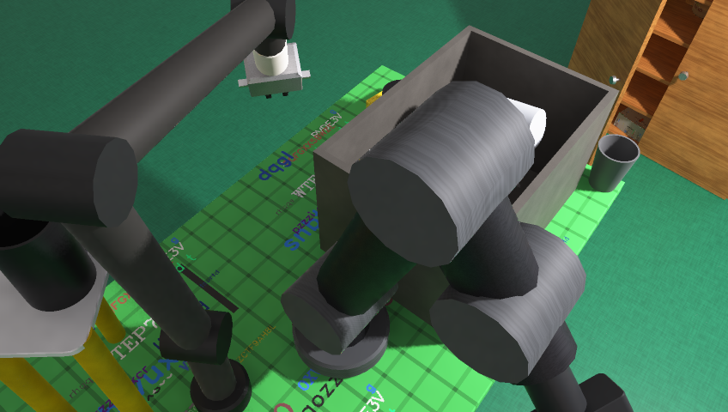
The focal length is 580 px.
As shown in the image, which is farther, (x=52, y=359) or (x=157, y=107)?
(x=52, y=359)

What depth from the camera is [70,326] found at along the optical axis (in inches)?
20.82

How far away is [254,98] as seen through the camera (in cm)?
224.3

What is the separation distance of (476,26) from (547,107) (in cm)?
176.2

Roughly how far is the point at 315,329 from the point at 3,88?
212.4 centimetres

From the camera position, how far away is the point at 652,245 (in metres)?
1.819

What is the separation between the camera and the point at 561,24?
258.9 centimetres

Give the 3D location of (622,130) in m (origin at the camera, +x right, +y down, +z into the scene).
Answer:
(0.946, -0.278, 2.128)

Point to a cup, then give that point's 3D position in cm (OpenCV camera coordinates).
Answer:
(609, 168), at (40.7, -6.2, 96.8)

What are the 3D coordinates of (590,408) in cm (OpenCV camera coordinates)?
(22.4, 20.0, 57.6)

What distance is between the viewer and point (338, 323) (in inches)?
27.20

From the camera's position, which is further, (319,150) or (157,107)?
(319,150)

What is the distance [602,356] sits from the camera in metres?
1.580

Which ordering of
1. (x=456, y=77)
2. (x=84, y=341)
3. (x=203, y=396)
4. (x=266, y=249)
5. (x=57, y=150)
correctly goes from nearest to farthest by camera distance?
(x=57, y=150) → (x=84, y=341) → (x=203, y=396) → (x=266, y=249) → (x=456, y=77)

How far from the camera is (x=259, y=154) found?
80.70 inches

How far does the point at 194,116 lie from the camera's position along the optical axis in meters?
2.174

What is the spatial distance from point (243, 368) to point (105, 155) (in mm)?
485

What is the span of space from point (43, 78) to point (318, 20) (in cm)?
114.7
